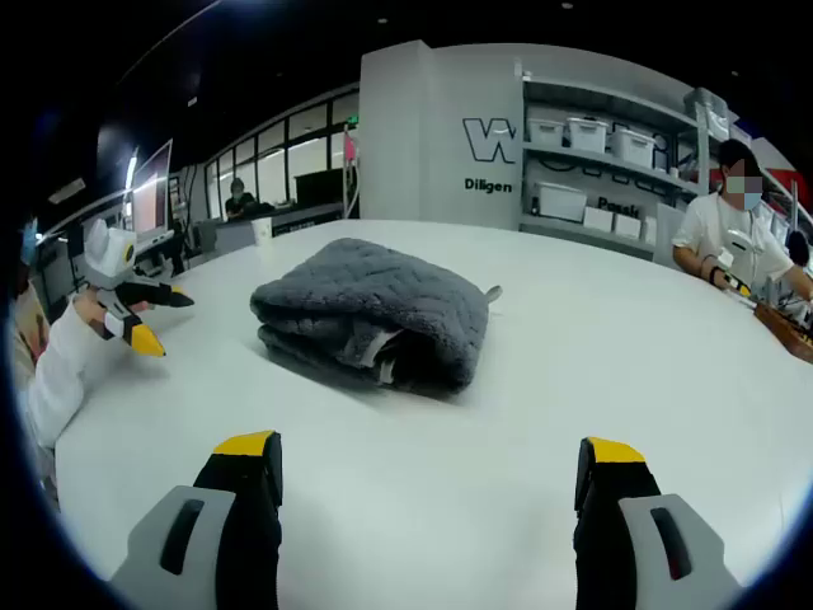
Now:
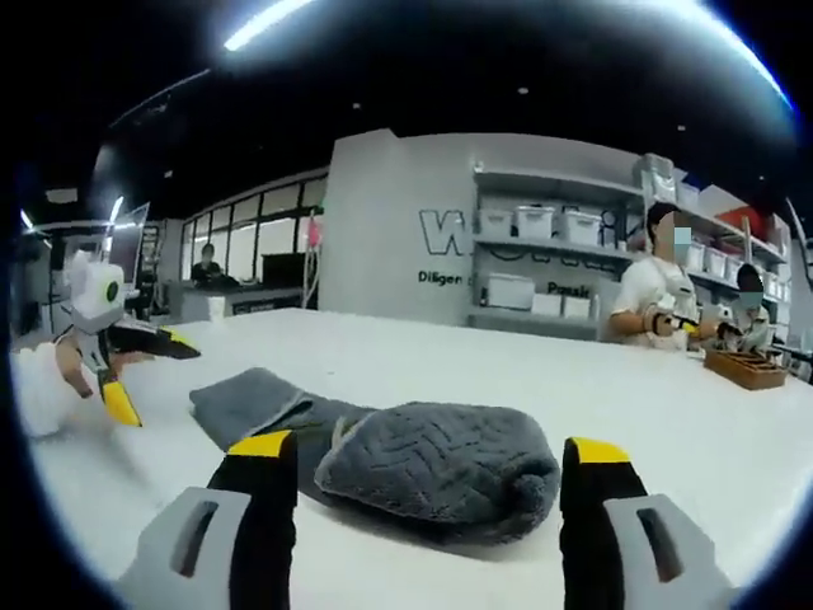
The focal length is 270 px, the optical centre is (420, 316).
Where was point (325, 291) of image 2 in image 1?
[367, 203]
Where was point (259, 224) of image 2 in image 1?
[287, 148]
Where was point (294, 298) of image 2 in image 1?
[334, 213]
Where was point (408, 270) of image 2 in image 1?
[454, 177]
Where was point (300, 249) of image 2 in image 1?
[335, 165]
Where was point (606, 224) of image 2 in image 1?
[658, 147]
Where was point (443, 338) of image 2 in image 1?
[519, 243]
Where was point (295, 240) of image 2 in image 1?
[328, 158]
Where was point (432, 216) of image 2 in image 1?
[476, 124]
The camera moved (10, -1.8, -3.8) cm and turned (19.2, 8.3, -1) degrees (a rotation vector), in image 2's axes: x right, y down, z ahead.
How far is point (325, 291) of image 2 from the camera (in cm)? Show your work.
Same point in image 1: (367, 203)
Lens distortion: too large to triangulate
Estimated depth: about 297.4 cm
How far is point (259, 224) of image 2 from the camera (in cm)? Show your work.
Same point in image 1: (287, 148)
Lens distortion: too large to triangulate
Estimated depth: about 383.0 cm
